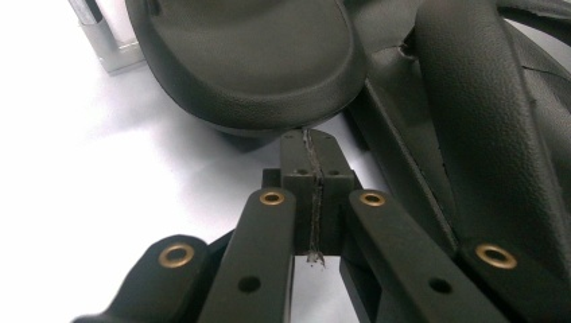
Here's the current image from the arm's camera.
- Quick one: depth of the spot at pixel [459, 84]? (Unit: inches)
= 3.5
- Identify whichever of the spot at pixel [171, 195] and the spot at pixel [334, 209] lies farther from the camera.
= spot at pixel [171, 195]
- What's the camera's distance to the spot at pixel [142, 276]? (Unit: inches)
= 2.2
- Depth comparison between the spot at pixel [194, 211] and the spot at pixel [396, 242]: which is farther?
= spot at pixel [194, 211]
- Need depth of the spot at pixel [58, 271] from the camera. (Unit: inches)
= 4.2
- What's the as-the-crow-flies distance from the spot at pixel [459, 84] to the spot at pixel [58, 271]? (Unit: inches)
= 6.0
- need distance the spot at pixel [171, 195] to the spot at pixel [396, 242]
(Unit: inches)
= 3.8
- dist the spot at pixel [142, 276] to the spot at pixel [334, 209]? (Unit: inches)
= 2.0
